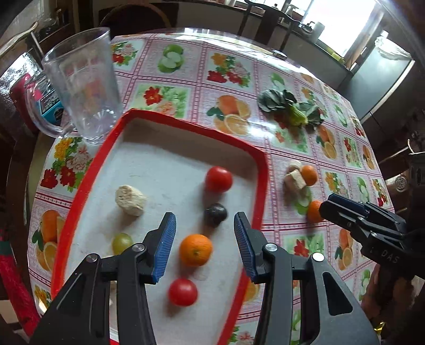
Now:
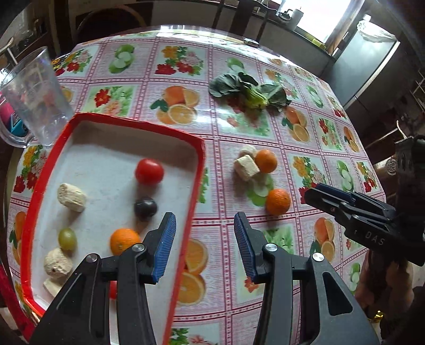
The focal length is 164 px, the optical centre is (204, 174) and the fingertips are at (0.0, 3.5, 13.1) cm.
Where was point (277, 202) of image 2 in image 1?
[315, 212]
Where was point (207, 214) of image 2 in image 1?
[264, 221]
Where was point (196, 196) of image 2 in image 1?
[261, 205]
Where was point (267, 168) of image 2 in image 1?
[310, 182]
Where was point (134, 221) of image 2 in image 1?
[202, 228]
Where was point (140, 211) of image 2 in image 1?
[213, 218]
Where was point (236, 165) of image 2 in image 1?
[288, 178]
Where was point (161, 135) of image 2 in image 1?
[225, 143]
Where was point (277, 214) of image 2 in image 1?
[315, 222]
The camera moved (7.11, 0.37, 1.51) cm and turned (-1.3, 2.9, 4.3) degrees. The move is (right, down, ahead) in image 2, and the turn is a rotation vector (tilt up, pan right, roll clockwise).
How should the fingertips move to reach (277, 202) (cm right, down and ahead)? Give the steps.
Match in image 1: (315, 212)
Lens distortion: too large to triangulate
Estimated depth ≈ 19.4 cm
Right of the camera ≈ 9.3 cm
Down from the camera ≈ 3.6 cm
Offset = (right, down, depth) − fingertips = (9.3, 3.6, 19.4) − (0.0, 3.5, 13.1) = (9.3, 0.1, 6.3) cm
Between the fingers? no
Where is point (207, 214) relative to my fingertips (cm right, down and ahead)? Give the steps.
Match in image 1: (264, 221)
Lens distortion: too large to triangulate
Estimated depth ≈ 19.5 cm
Right of the camera ≈ 0.3 cm
Down from the camera ≈ 4.9 cm
Offset = (right, down, depth) − fingertips = (0.3, 4.9, 19.5) − (0.0, 3.5, 13.1) = (0.3, 1.4, 6.4) cm
Between the fingers? no
